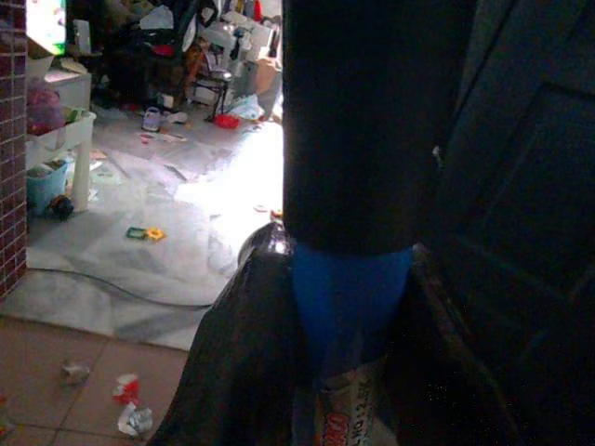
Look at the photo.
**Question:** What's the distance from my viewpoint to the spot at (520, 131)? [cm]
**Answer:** 79.5

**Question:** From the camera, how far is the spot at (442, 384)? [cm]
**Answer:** 6.0

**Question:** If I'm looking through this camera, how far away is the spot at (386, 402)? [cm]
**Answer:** 7.9

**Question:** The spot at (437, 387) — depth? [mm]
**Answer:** 61

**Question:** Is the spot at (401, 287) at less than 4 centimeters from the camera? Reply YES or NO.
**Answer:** NO

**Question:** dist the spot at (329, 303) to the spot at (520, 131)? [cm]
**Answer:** 88.5

